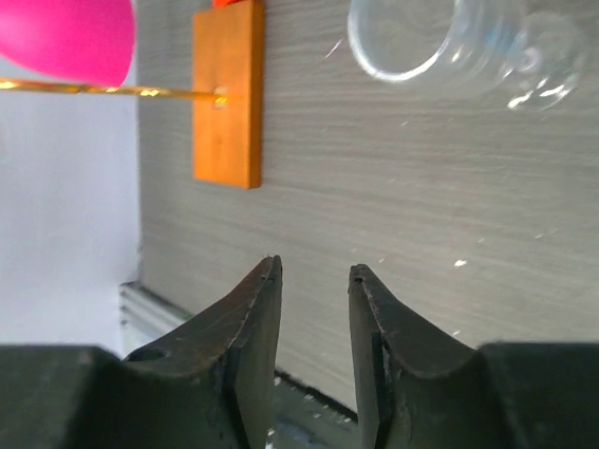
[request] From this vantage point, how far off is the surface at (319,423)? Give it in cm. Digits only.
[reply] 52.8
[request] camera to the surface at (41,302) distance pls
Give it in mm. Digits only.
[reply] 793
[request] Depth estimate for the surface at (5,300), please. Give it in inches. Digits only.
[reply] 29.7
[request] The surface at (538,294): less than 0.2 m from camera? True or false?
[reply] false
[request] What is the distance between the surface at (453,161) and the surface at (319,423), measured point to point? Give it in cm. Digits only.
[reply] 33.7
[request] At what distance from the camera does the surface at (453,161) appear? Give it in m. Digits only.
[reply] 0.373
